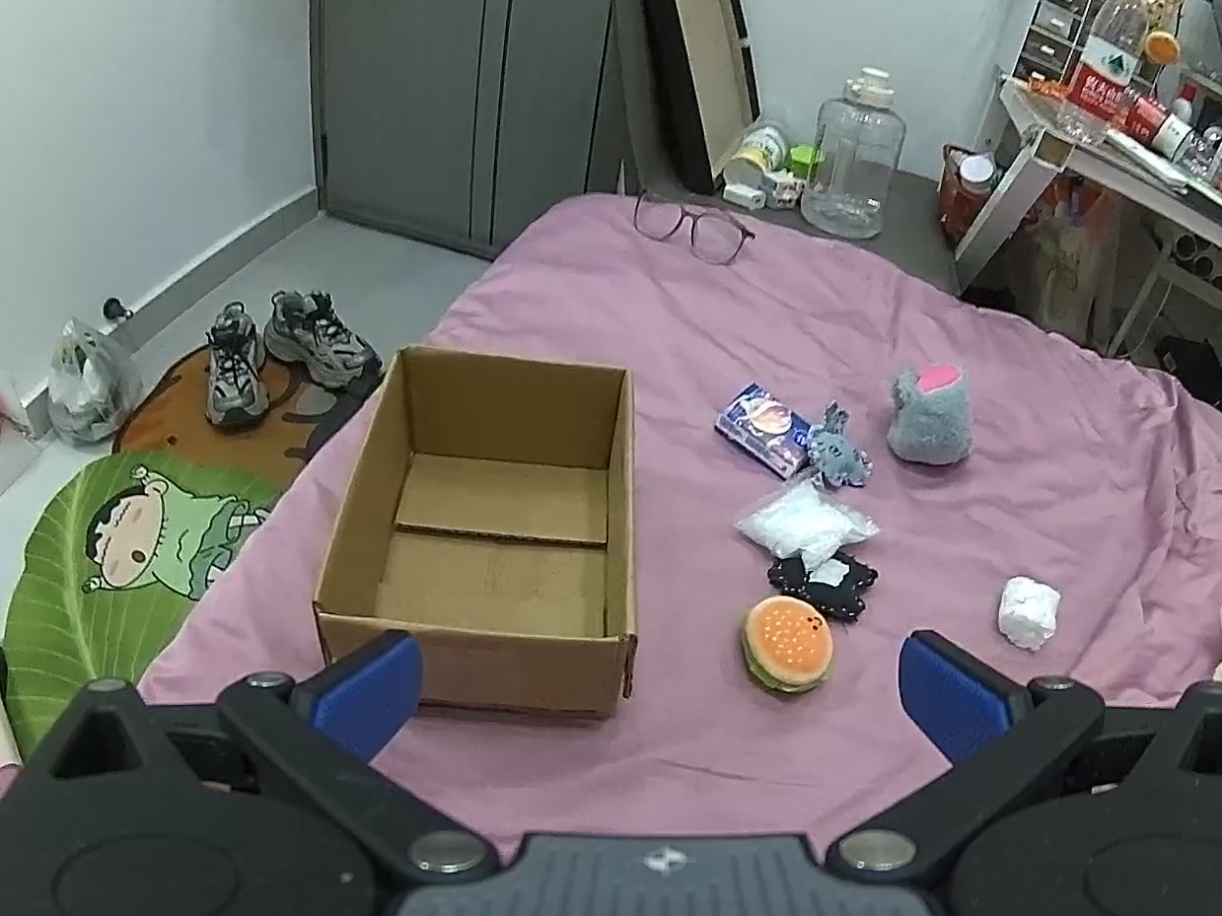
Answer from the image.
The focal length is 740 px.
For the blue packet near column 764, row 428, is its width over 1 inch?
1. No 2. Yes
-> 2
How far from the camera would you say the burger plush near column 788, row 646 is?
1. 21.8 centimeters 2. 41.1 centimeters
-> 2
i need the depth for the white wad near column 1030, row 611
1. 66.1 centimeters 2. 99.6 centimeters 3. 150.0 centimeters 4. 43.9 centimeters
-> 4
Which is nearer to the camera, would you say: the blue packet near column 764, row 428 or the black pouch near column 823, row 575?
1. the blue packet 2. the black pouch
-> 2
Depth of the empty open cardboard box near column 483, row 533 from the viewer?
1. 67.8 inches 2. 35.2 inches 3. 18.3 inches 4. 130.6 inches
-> 3
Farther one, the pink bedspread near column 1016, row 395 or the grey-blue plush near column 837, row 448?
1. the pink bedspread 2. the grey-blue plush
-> 1
